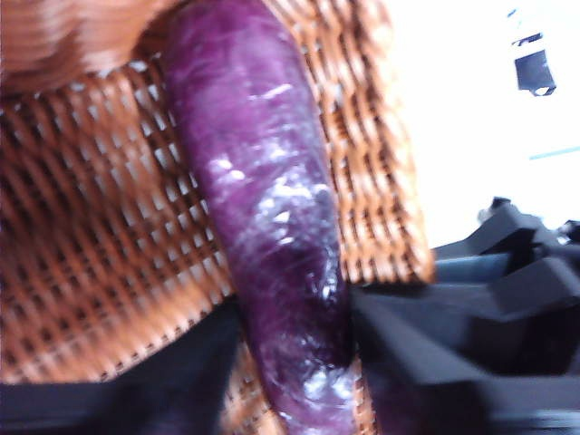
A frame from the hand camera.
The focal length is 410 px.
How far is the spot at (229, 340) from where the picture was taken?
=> 9.5 centimeters.
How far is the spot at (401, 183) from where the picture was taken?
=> 16.5 centimeters.
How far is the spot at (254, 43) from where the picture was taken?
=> 9.6 centimeters.
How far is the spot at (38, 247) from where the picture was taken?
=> 13.6 centimeters.
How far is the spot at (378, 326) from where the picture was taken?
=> 9.6 centimeters.
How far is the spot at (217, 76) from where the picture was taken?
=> 9.6 centimeters.
